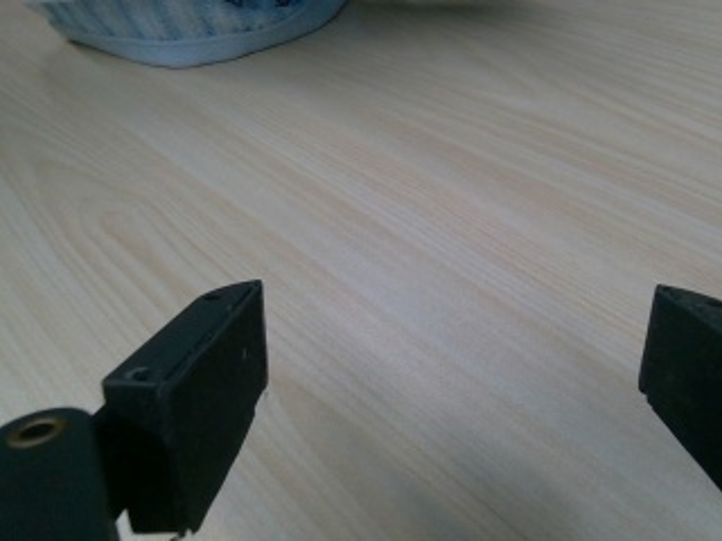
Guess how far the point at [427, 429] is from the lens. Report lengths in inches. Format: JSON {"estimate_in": 5.4}
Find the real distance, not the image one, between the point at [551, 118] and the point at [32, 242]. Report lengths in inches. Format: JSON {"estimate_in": 8.5}
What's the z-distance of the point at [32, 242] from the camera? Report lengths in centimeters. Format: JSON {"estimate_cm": 19.9}
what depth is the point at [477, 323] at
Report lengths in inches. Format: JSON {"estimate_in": 6.1}
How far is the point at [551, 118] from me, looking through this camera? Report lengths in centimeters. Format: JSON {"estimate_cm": 21.0}
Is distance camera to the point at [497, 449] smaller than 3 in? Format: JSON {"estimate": false}
